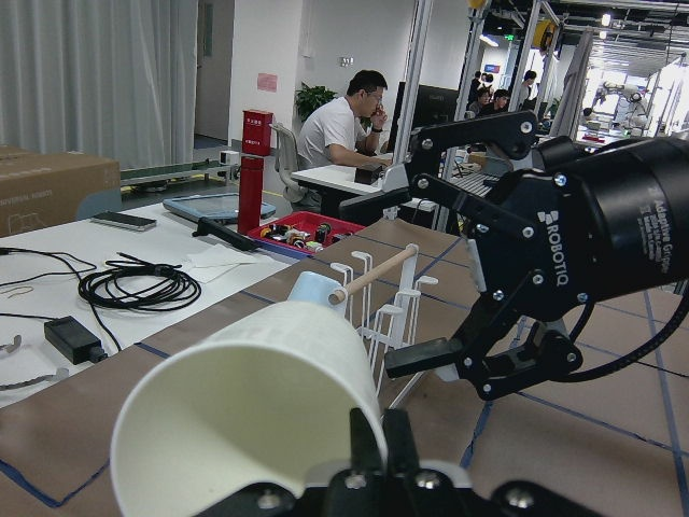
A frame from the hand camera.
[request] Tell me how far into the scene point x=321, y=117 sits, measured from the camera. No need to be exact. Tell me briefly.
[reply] Estimated at 2732 millimetres.
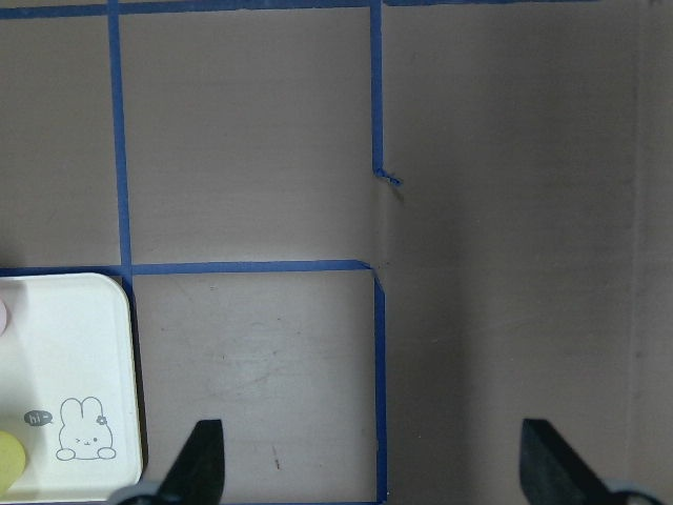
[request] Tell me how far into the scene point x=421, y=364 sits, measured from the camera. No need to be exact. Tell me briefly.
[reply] Estimated at 468 millimetres.
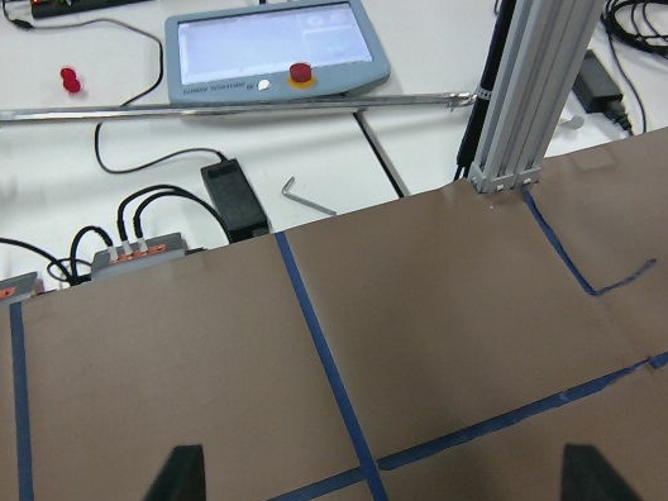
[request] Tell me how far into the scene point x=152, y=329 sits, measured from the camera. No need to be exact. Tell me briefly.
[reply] Estimated at 502 millimetres.
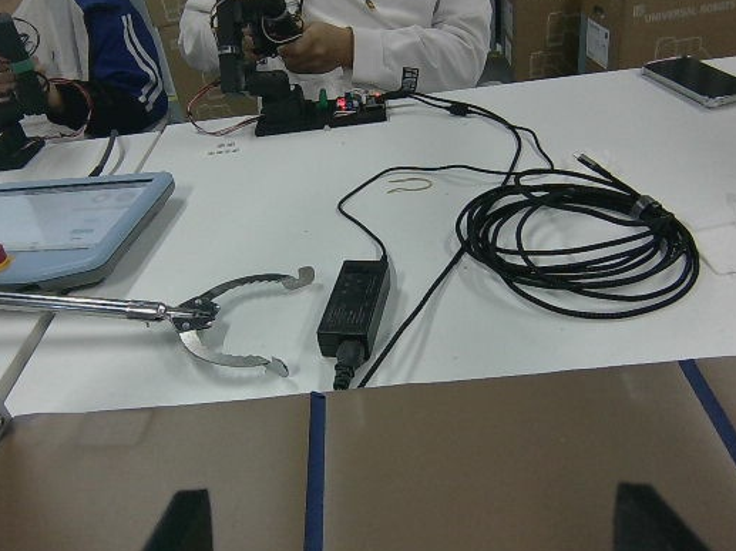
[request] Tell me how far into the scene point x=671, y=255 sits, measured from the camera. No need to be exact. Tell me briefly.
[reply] Estimated at 623 millimetres.
